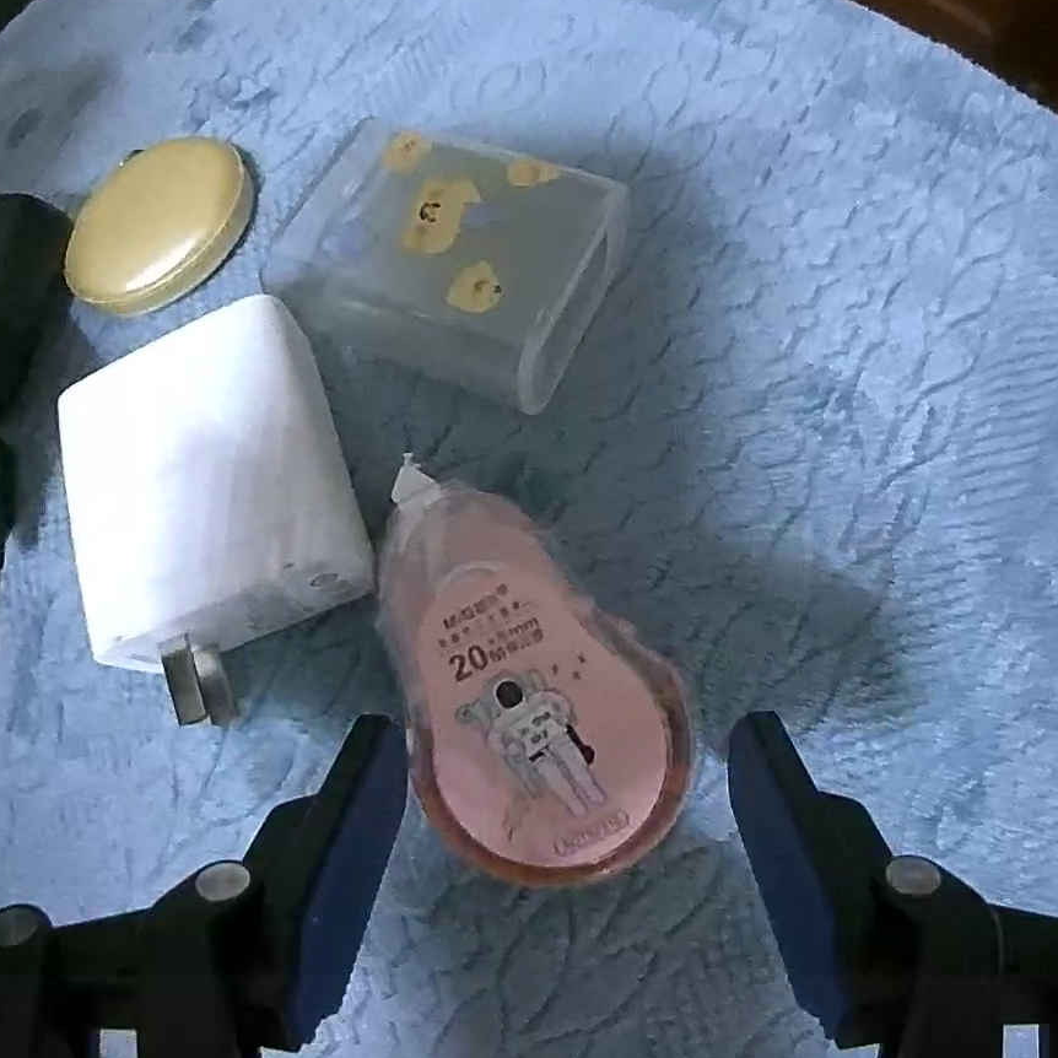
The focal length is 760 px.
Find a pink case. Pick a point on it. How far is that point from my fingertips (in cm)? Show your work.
Where the fingertips would meet: pixel (576, 743), depth ≈ 12.9 cm
Pink case: pixel (548, 723), depth ≈ 11.5 cm
Forward = object depth - fingertip depth = 11.5 - 12.9 = -1.4 cm
Right of the fingertips ≈ -0.5 cm
Down from the fingertips ≈ -0.7 cm
Distance = √(forward² + right² + down²) = √((-1.4)² + (-0.5)² + (-0.7)²) = 1.6 cm
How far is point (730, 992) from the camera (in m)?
0.116
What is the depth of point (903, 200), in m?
0.157
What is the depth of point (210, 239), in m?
0.148
